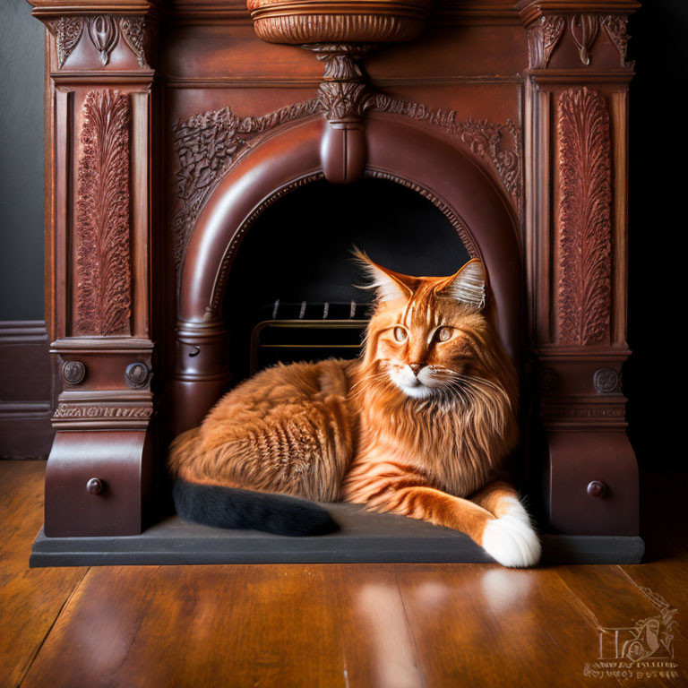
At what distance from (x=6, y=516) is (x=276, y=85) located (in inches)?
62.2

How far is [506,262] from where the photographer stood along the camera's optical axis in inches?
87.0

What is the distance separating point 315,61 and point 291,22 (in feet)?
0.60

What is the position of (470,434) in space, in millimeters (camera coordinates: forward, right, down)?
(2107, 356, 256)

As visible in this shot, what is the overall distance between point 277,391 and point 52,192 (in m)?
1.26

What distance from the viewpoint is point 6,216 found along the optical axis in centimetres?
290

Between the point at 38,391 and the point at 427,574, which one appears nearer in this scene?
the point at 427,574

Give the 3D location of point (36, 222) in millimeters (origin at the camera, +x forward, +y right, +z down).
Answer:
(2895, -1188, -469)

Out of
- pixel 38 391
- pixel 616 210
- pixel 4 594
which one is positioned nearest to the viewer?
pixel 4 594

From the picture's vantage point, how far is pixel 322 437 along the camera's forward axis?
2.17 metres

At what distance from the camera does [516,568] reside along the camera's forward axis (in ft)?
6.40

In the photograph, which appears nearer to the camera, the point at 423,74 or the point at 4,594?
the point at 4,594

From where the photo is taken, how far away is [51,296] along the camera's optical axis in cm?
285

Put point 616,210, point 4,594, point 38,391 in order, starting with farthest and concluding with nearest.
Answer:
point 38,391
point 616,210
point 4,594

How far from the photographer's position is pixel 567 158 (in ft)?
7.05

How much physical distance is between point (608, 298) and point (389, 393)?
70 cm

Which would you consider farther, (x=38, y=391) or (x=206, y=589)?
(x=38, y=391)

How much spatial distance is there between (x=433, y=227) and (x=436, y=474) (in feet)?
3.14

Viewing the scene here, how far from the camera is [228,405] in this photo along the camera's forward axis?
222 cm

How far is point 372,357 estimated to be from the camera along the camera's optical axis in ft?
7.21

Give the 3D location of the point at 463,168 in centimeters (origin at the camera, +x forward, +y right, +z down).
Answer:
(222, 35, -52)

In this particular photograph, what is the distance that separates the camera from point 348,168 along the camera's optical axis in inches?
87.8

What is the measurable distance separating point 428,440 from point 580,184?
855 mm
